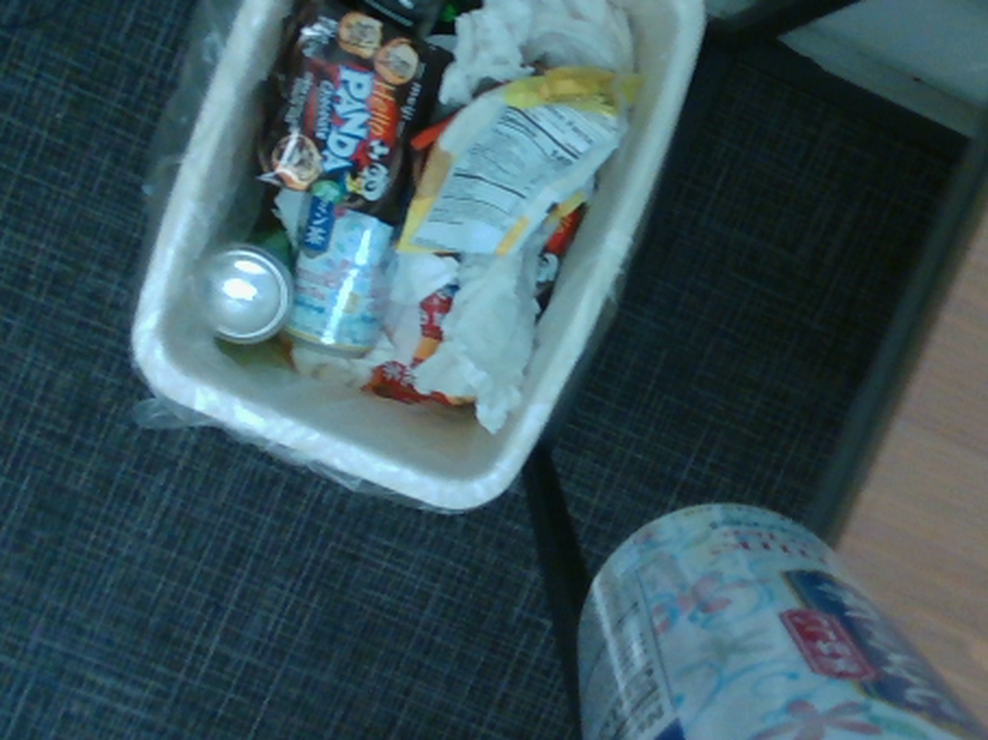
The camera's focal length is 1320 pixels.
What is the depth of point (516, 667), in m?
1.045
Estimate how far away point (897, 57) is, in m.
0.888
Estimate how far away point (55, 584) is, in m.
1.017
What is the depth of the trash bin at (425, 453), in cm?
64.0
